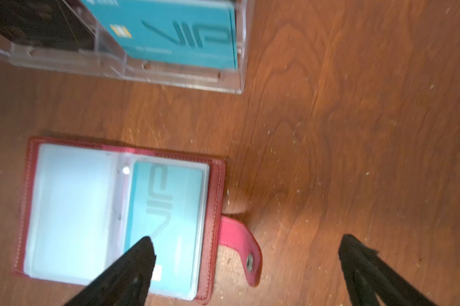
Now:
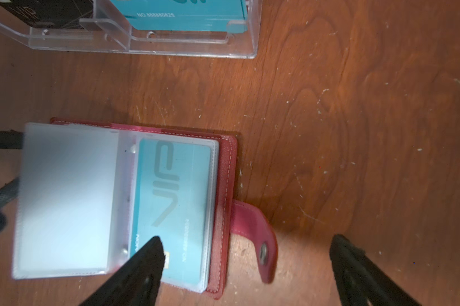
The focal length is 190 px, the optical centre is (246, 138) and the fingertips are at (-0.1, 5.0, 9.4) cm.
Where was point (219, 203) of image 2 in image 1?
[209, 220]
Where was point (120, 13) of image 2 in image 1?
[118, 44]
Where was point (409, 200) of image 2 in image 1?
[360, 212]
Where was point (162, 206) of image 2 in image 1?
[156, 224]
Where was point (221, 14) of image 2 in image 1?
[215, 57]
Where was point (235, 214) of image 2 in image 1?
[222, 229]
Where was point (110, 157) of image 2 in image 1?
[104, 177]
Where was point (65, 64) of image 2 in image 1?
[52, 83]
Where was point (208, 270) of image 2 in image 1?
[197, 279]
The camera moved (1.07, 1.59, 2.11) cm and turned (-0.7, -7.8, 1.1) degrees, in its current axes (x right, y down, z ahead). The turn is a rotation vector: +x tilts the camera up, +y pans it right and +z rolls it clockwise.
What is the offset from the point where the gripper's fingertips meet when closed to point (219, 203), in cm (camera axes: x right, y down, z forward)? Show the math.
Match in image 1: (209, 220)
Lens distortion: small
With the camera's turn undone = (209, 220) rotated by (0.7, 7.8, -1.1) degrees = (237, 216)
Disparity in x = 237 - 219 = 18 px
Pixels from centre = 237 - 246 = -9 px
Depth = (focal length · move right - pixels from centre · move ahead) / disparity = (190 · 1.07 - (-9) · 2.11) / 18 = (203.3 - (-18.99)) / 18 = 222.29 / 18 = 12.3 cm
Right of the camera ≈ -1.8 cm
Down from the camera ≈ 4.0 cm
Offset = (right, down, depth) - fingertips = (-1.8, 4.0, 12.3) - (-0.1, 5.0, 9.4) = (-1.7, -1.0, 2.9) cm
Between the fingers? no
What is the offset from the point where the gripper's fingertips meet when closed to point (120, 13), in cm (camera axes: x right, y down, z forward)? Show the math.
Match in image 1: (118, 44)
Lens distortion: small
With the camera's turn undone = (118, 44) rotated by (0.7, 7.8, -1.1) degrees = (150, 51)
Disparity in y = 51 - 13 = 38 px
Pixels from centre = 51 - 138 = -87 px
Depth = (focal length · move down - pixels from centre · move ahead) / disparity = (190 · 1.59 - (-87) · 2.11) / 38 = (302.1 - (-183.57)) / 38 = 485.67 / 38 = 12.8 cm
Right of the camera ≈ -8.5 cm
Down from the camera ≈ -8.0 cm
Offset = (right, down, depth) - fingertips = (-8.5, -8.0, 12.8) - (-0.1, 5.0, 9.4) = (-8.4, -13.0, 3.4) cm
Between the fingers? no
